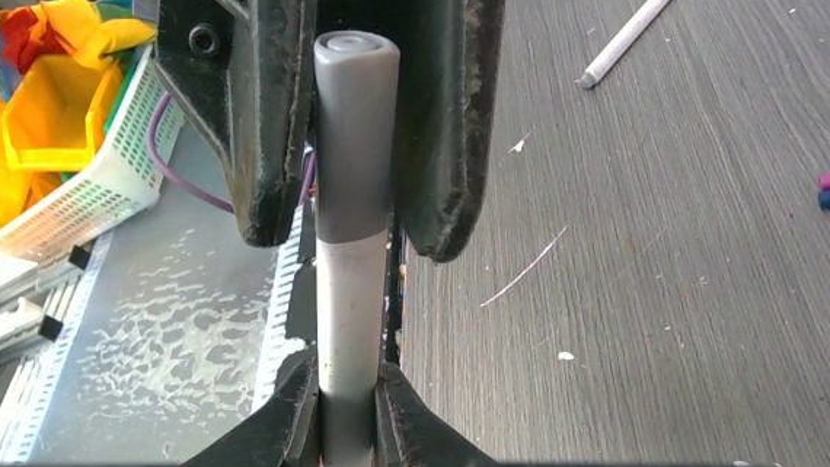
**Question:** Which is closer to the manipulator's fingertips, the grey plastic pen cap at (357, 109) or the white plastic marker barrel at (350, 306)?
**Answer:** The white plastic marker barrel.

